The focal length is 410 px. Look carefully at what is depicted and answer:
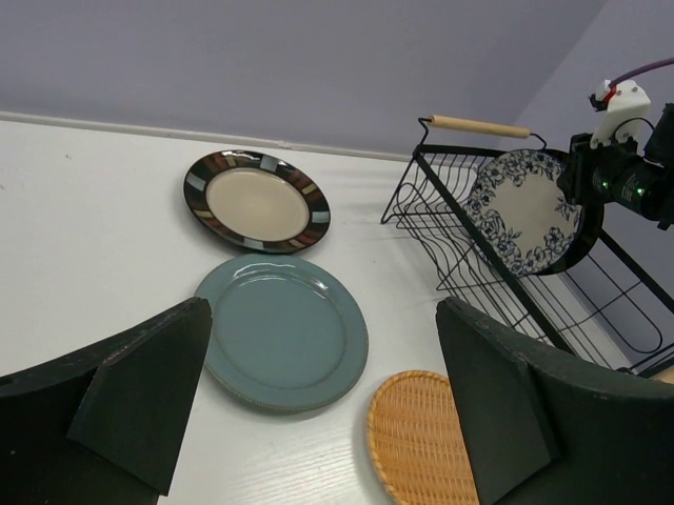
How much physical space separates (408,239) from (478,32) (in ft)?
1.386

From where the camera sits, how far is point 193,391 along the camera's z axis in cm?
13.4

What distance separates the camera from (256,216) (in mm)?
615

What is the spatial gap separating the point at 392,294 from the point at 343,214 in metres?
0.173

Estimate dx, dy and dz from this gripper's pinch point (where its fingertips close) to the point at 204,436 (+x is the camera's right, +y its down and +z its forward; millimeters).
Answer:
(-124, 155, 243)

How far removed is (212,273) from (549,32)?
0.820m

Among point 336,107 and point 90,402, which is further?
point 336,107

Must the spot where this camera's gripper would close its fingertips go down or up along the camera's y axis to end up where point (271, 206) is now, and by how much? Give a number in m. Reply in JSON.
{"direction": "up", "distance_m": 0.097}

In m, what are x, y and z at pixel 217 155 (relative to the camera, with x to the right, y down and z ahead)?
(-0.194, -0.163, 0.650)

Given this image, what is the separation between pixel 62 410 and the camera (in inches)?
2.80

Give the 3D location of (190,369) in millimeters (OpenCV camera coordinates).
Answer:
(-48, 36, 131)

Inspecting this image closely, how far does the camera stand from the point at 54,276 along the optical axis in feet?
1.463

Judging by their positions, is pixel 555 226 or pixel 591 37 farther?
pixel 591 37

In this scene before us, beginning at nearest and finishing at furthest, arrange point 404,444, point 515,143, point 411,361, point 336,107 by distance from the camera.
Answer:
point 404,444 → point 411,361 → point 336,107 → point 515,143

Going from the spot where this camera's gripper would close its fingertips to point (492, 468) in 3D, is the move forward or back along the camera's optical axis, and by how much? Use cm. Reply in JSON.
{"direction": "back", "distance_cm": 4.9}

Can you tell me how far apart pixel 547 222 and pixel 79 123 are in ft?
2.474

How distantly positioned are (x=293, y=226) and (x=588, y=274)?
62.8 centimetres

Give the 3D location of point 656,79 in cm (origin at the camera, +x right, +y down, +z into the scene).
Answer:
(57.4, -32.5, 73.9)

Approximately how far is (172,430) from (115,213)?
1.623 ft

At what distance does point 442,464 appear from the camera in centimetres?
45.9

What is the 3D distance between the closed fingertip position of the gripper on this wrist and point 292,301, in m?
0.393

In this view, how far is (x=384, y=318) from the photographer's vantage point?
58.6 centimetres

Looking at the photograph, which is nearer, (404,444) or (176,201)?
(404,444)

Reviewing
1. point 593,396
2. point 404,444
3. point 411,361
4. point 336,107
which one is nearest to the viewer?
point 593,396

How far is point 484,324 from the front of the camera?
11.2cm

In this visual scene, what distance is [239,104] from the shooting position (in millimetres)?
721

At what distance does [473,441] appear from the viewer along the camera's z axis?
4.51 inches
